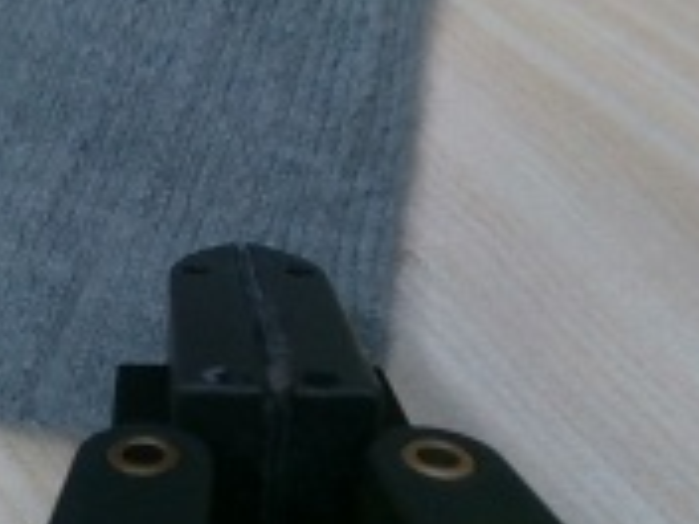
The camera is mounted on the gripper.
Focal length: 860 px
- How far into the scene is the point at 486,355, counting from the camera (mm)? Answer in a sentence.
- In camera coordinates, the point at 486,355 has a depth of 135 millimetres.
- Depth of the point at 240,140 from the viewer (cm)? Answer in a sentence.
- Seen from the camera, the point at 240,140 lies at a depth of 14.1 centimetres.
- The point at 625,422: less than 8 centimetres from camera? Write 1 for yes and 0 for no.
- 0
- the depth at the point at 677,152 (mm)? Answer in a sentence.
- The point at 677,152 lies at roughly 151 millimetres from the camera.
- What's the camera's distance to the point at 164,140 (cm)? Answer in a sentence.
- The camera sees the point at 164,140 at a depth of 13.9 centimetres.
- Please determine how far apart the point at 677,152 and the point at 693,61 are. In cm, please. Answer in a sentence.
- The 3D distance between the point at 677,152 and the point at 693,61 comes to 1.8 centimetres.
